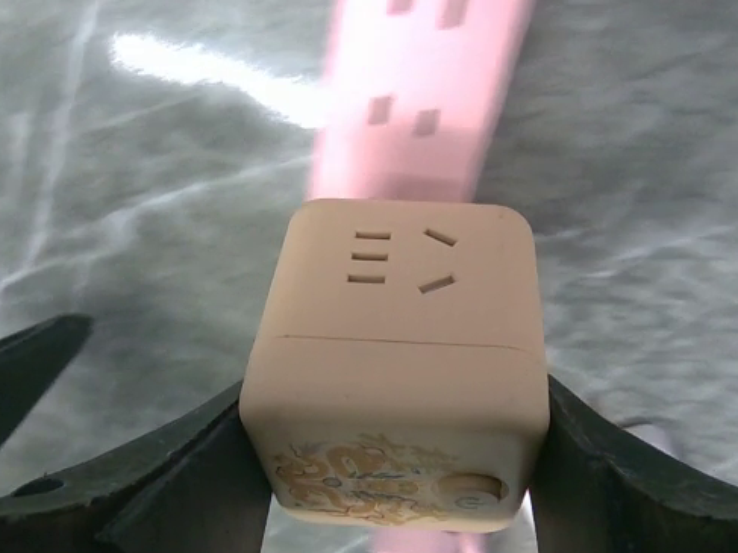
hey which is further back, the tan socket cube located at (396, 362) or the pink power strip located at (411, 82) pink power strip
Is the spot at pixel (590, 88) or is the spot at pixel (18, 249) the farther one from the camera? spot at pixel (18, 249)
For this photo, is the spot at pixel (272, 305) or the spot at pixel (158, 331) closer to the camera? spot at pixel (272, 305)
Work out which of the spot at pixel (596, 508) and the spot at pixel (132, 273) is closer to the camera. spot at pixel (596, 508)
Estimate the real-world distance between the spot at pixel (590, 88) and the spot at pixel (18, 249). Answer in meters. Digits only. 0.217
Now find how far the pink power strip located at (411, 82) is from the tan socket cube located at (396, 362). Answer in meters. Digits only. 0.081
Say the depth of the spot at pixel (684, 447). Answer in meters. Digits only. 0.237
